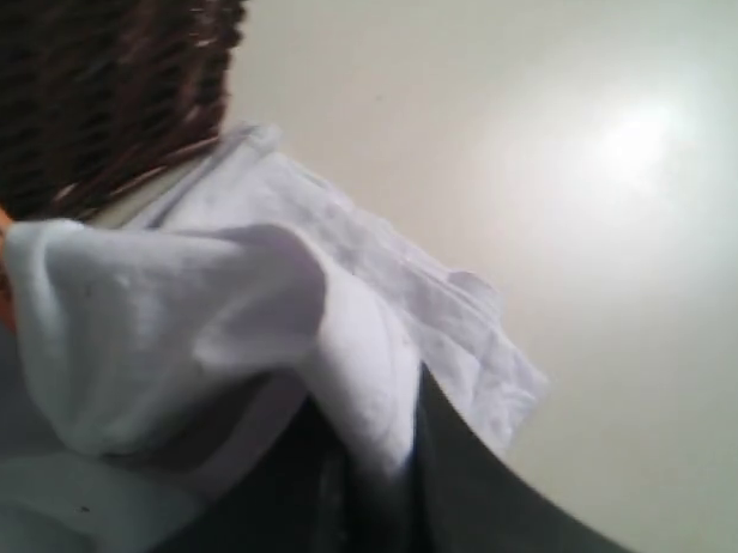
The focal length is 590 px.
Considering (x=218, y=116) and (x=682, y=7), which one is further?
(x=682, y=7)

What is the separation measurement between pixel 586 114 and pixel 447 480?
44.3cm

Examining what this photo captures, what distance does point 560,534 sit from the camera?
0.208ft

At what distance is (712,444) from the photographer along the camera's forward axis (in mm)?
351

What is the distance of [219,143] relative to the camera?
0.36 meters

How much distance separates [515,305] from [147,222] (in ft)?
0.71

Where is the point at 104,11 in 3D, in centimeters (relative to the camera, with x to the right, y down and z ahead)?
(-9.9, -10.0, 21.9)

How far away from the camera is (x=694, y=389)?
0.36 m

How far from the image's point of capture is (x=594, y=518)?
31.1 centimetres

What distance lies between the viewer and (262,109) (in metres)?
0.38

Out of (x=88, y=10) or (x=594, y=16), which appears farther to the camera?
(x=594, y=16)

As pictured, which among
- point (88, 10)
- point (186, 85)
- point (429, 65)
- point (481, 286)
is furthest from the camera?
point (429, 65)

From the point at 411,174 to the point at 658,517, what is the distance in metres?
0.24

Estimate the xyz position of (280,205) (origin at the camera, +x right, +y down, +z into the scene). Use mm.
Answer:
(-52, -42, 345)

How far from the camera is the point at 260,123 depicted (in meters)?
0.37

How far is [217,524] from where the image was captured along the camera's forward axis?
6.6 cm

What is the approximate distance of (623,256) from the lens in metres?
0.40

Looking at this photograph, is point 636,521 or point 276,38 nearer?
point 636,521

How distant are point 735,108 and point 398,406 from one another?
0.55 meters

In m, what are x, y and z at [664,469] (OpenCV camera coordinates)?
(0.163, 0.106, 0.335)

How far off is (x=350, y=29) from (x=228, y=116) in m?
0.13

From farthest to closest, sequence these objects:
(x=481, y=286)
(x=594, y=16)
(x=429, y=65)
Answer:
1. (x=594, y=16)
2. (x=429, y=65)
3. (x=481, y=286)

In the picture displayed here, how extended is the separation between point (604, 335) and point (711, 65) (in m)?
0.34
